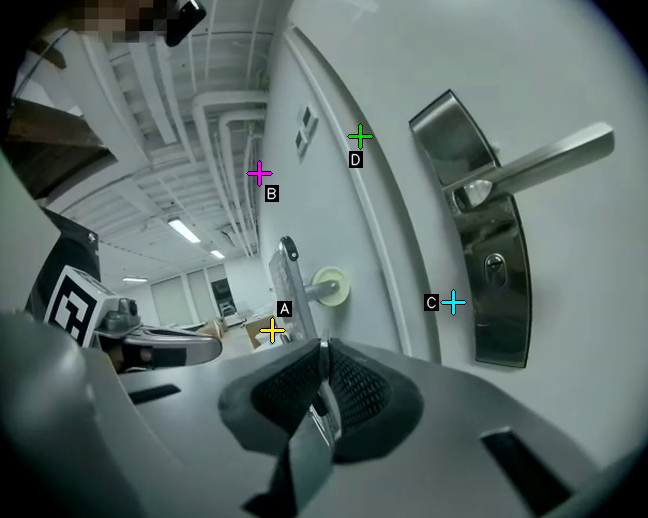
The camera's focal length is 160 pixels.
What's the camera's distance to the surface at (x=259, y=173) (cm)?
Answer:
159.7
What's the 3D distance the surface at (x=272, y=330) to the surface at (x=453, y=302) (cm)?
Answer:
289.8
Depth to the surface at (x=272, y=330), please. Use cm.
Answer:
260.7
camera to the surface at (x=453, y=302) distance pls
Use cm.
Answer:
17.5
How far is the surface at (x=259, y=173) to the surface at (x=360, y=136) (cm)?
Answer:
168.2
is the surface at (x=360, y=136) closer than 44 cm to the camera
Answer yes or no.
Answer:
Yes.
